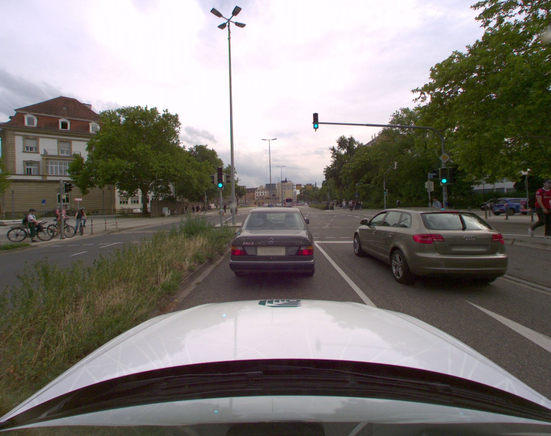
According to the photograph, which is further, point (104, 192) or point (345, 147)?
point (345, 147)

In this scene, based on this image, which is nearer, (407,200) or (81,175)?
(81,175)

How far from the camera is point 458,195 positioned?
36351 mm

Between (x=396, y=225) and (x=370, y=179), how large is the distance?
156 ft

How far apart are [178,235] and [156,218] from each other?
2806 cm

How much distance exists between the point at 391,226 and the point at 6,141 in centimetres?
6028

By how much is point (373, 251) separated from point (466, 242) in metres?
2.17

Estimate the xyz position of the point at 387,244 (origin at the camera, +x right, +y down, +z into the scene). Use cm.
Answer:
(239, 55, 555)

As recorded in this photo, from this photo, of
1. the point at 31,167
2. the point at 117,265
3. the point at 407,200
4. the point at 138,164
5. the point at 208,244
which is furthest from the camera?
the point at 31,167

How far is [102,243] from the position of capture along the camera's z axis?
39.7ft

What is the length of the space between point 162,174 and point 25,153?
27.1m

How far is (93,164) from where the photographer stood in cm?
3502

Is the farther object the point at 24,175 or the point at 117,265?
the point at 24,175

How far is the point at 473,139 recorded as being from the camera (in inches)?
622

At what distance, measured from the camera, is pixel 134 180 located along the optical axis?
4106 cm

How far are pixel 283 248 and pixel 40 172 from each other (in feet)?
188

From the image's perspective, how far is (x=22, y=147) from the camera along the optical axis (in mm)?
42883

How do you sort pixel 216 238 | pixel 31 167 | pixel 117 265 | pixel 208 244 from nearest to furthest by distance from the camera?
pixel 117 265
pixel 208 244
pixel 216 238
pixel 31 167

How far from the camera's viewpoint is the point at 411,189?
39.1 meters

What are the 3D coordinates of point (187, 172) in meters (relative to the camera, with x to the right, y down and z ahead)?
(-12.24, -6.26, 35.81)

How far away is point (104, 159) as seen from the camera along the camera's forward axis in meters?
33.9

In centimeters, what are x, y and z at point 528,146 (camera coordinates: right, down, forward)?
(1609, -448, 1610)

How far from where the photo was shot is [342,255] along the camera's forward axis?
7.50 m
